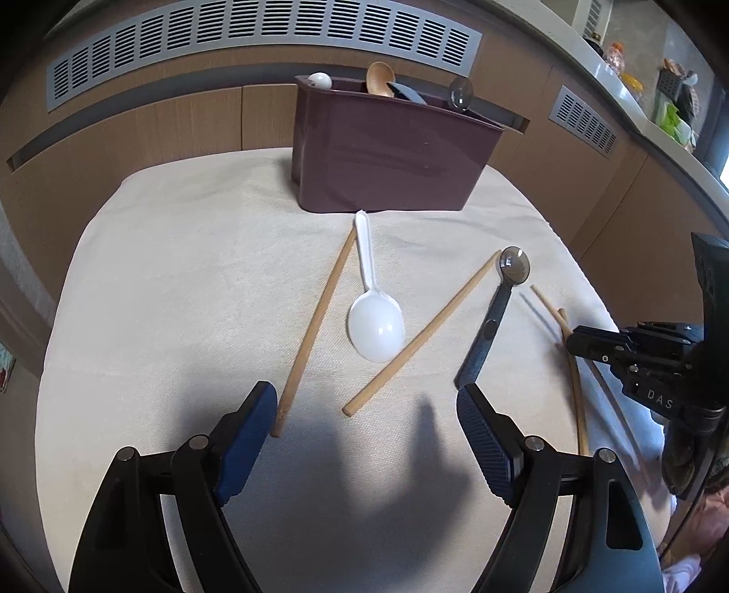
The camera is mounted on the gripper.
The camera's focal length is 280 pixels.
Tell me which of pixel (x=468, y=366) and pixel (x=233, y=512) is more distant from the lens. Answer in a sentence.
Between pixel (x=468, y=366) and pixel (x=233, y=512), the more distant from the lens is pixel (x=468, y=366).
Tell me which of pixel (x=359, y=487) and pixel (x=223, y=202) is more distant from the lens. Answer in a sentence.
Between pixel (x=359, y=487) and pixel (x=223, y=202), the more distant from the lens is pixel (x=223, y=202).
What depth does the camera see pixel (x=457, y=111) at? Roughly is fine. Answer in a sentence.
Looking through the camera, pixel (x=457, y=111) is about 24 cm away.
